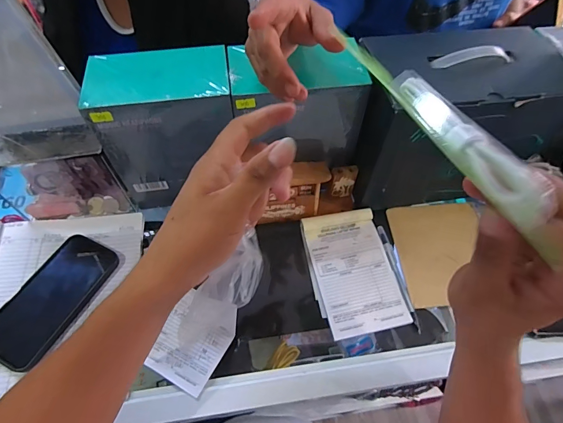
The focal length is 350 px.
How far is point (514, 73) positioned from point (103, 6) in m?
0.63

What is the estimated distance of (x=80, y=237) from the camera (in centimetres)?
49.4

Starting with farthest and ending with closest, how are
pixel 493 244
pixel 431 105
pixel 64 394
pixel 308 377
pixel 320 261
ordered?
pixel 320 261 > pixel 308 377 > pixel 431 105 > pixel 64 394 > pixel 493 244

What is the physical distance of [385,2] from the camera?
1.943 ft

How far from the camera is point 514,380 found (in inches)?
11.09

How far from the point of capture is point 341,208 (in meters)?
0.54

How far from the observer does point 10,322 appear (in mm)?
430

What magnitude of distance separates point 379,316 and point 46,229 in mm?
481

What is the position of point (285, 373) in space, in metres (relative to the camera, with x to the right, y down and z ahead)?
(0.005, 0.195, 0.422)

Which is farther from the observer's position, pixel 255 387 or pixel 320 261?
pixel 320 261

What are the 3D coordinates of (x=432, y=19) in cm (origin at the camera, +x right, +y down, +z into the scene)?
(26.1, -32.9, 60.5)

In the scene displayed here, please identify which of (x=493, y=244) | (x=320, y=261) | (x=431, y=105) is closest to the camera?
(x=493, y=244)

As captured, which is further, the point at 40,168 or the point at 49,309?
the point at 40,168

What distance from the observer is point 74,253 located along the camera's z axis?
1.604ft

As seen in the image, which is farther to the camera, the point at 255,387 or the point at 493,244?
the point at 255,387

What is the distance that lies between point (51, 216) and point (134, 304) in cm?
35.6

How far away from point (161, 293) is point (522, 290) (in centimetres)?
24.3

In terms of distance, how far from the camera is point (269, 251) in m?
0.78

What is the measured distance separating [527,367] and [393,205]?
3.495 ft

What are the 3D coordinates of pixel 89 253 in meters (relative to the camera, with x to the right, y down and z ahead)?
(-0.265, 0.059, 0.489)

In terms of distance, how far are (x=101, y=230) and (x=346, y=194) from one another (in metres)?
0.37

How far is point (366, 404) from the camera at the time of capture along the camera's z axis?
105.8 centimetres

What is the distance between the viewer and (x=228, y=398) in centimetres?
40.6
